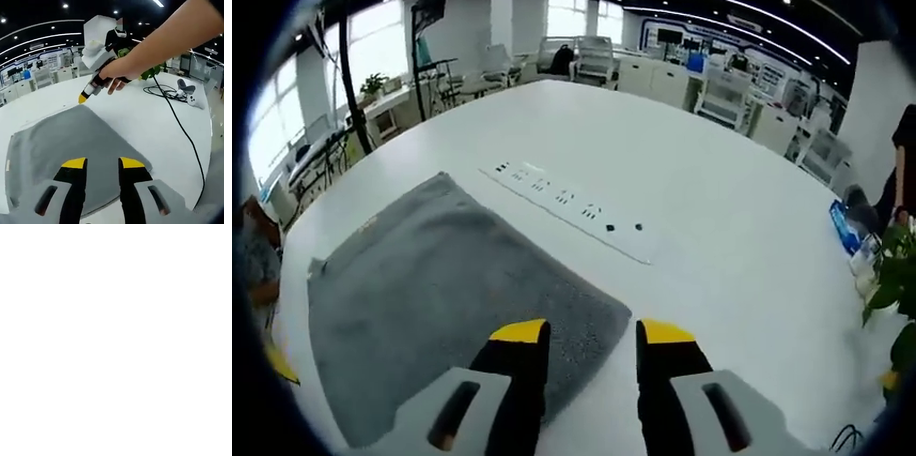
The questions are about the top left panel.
**Please compute the straight-line distance between the grey towel near x=63, y=140 and the surface at x=141, y=99. Use millimetres. Just the number.**
398

**Please compute the straight-line distance between the white round table near x=147, y=121 and the surface at x=46, y=101. Use millimetres. Just the number.**
539

**Please compute the straight-line distance between the surface at x=147, y=143 and the surface at x=33, y=101. Use millimetres. Just the number.**
695

**Please compute the straight-line distance between the surface at x=100, y=87 and the surface at x=25, y=134. Use millimetres. Just the number.**
327

**Which of these is closer to the viewer: the grey towel near x=63, y=140 or the white round table near x=147, y=121?**
grey towel

**Tell me if the surface at x=46, y=101 is beyond 200 mm from the camera.**
Yes.

**The surface at x=33, y=101 or the surface at x=100, y=87, farther from camera?**
surface at x=33, y=101

